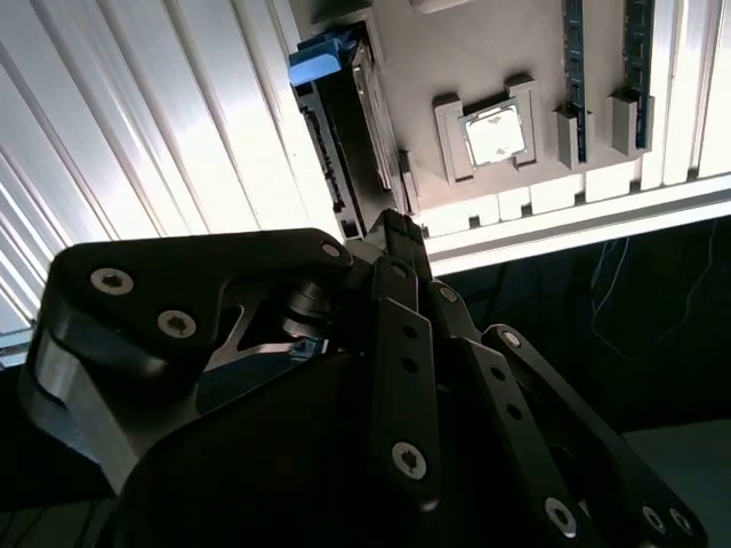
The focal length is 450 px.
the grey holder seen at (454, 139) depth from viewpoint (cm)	29.9
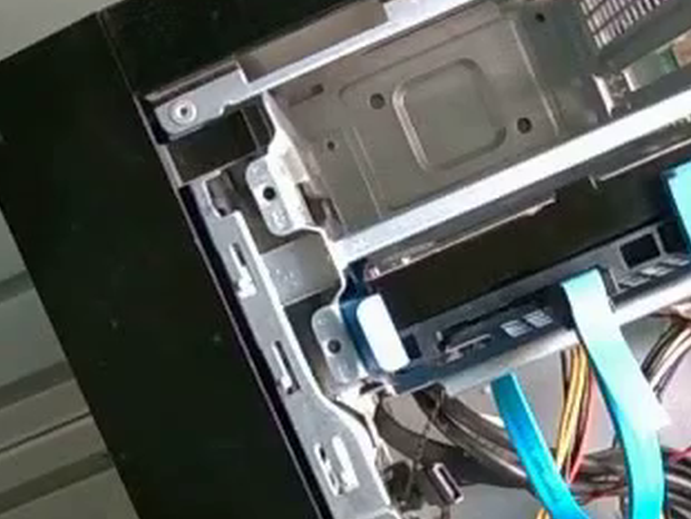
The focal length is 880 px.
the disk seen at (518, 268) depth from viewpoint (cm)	19.3
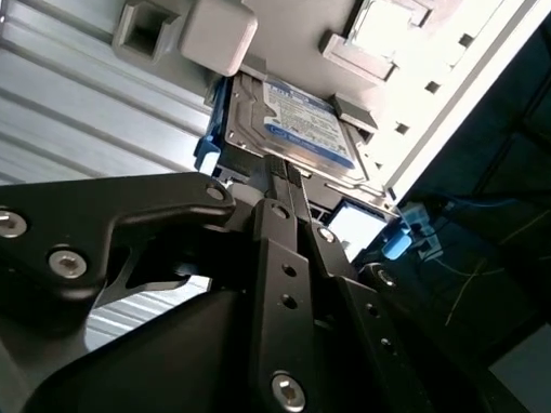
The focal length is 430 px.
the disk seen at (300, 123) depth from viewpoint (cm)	26.6
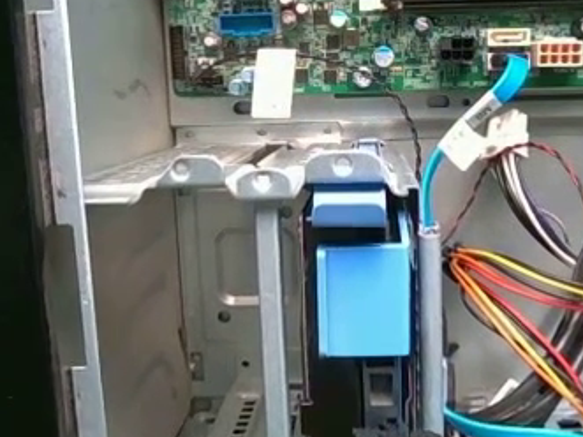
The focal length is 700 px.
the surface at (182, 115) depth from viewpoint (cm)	30.2
